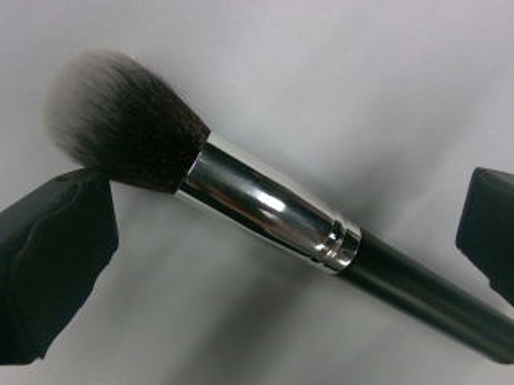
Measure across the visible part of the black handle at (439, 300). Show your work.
Physical span: about 1.5 cm
Edge pixels: (426, 323), (450, 283)
Span in pixels = sqrt((450 - 426)^2 + (323 - 283)^2) = 47 px
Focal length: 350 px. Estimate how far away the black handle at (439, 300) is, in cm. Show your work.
Distance = focal length * physical span / span in pixels = 350 * 1.5 / 47 = 11.2 cm
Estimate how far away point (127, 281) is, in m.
0.107
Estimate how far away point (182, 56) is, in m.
0.095
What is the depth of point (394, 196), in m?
0.112
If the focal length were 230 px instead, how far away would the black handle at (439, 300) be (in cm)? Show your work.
Distance = focal length * physical span / span in pixels = 230 * 1.5 / 47 = 7.3 cm
